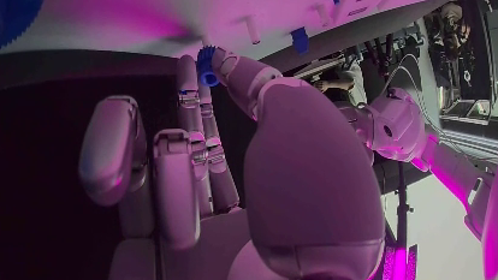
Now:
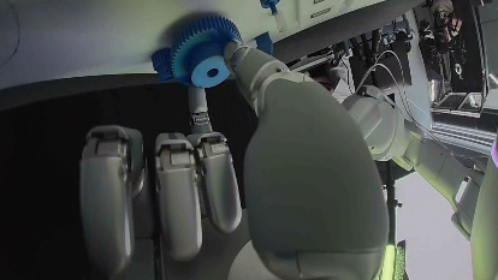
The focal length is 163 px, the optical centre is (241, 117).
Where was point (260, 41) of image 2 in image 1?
[297, 35]
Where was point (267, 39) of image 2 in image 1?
[303, 33]
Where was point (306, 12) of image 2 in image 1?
[346, 9]
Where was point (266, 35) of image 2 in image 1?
[302, 30]
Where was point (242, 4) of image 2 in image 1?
out of view
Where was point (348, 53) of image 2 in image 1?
[359, 57]
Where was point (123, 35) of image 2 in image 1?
[173, 6]
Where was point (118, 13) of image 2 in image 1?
out of view
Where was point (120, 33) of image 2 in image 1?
[172, 2]
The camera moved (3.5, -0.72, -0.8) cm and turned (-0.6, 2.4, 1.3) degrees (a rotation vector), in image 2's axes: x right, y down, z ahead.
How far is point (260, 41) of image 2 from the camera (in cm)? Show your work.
In image 1: (297, 35)
Lens distortion: too large to triangulate
Depth ≈ 19.5 cm
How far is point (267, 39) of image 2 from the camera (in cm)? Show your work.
In image 1: (303, 33)
Lens distortion: too large to triangulate
Depth ≈ 19.2 cm
